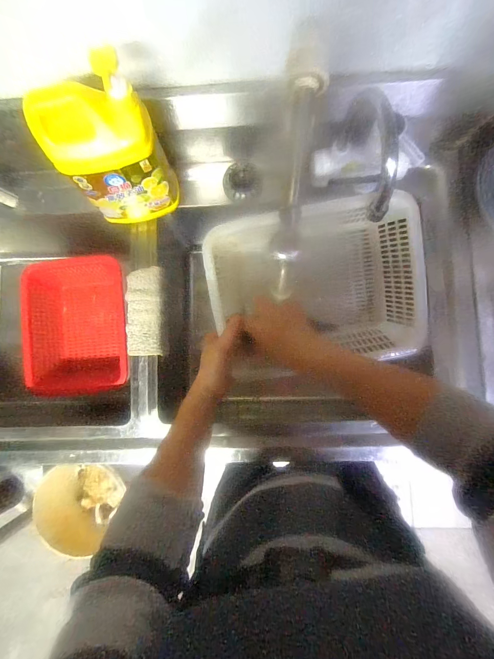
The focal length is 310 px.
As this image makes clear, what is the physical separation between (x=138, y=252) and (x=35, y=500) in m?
0.776

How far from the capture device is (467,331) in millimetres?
501

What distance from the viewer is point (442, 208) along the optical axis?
531 mm

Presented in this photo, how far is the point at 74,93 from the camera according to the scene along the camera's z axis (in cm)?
35.6

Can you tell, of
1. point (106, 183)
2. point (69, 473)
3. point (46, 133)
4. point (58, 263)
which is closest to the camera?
point (46, 133)

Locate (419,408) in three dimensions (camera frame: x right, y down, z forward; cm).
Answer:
(17.3, 7.9, 31.3)

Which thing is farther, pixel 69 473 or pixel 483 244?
pixel 69 473

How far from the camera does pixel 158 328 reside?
547mm

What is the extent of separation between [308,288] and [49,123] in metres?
0.406

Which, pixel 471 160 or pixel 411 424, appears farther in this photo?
pixel 471 160

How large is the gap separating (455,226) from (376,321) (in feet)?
0.723

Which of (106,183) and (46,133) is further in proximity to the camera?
(106,183)

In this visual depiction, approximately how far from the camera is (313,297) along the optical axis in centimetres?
51.4

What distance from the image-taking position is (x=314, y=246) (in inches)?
19.62

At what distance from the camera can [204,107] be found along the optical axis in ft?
1.788

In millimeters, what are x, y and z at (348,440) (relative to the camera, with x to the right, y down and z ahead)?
(167, 183, 516)

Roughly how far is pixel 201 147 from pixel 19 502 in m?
1.085

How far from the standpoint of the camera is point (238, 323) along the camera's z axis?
0.445m

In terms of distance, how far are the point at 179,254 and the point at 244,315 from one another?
0.226 meters

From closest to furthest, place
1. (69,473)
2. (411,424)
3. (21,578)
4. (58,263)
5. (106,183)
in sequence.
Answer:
1. (411,424)
2. (106,183)
3. (58,263)
4. (69,473)
5. (21,578)

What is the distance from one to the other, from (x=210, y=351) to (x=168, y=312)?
171 millimetres

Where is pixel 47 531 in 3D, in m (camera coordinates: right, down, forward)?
(-0.568, 0.574, 0.889)

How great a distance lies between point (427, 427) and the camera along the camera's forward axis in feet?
0.992
